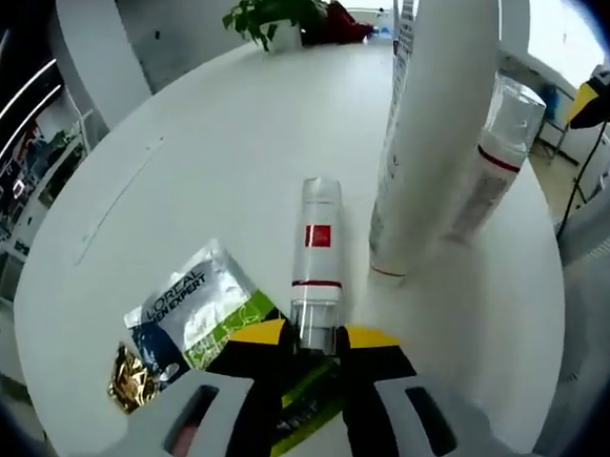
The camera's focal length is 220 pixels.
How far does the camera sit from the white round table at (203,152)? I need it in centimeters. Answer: Approx. 26.3 cm
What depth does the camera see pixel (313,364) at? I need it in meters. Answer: Approx. 0.115 m
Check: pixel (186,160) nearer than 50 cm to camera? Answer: Yes
